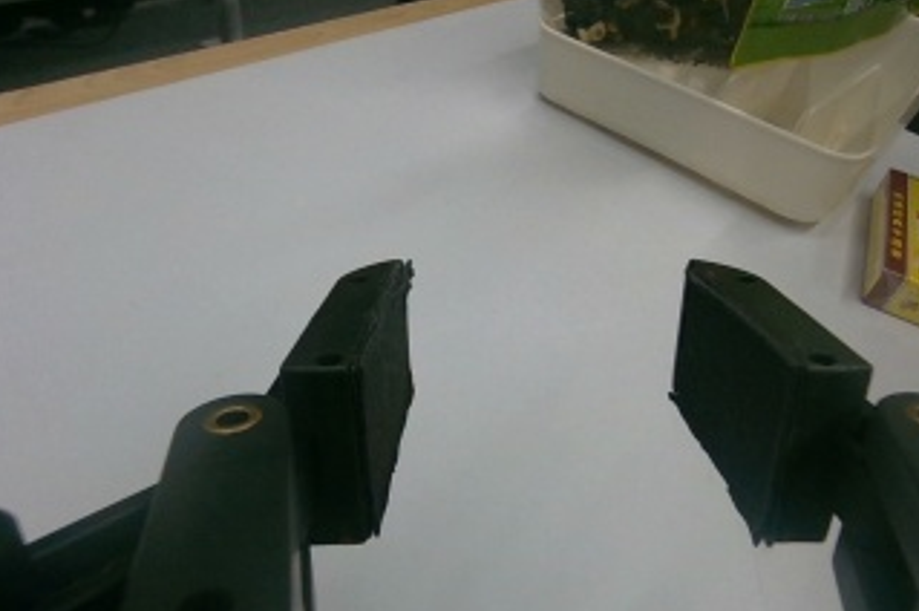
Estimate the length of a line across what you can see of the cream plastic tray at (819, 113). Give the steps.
True span: about 21.4 cm
Edge pixels: (547, 99), (907, 122)
Apparent span = sqrt((907 - 547)^2 + (122 - 99)^2) = 361 px
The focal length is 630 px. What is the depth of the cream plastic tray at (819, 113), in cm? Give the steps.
Distance = focal length * true span / apparent span = 630 * 21.4 / 361 = 37.3 cm
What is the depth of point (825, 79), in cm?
40.3
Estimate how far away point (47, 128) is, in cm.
33.0
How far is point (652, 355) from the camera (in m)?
0.279
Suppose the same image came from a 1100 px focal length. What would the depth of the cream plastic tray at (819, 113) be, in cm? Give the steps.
Distance = focal length * true span / apparent span = 1100 * 21.4 / 361 = 65.2 cm
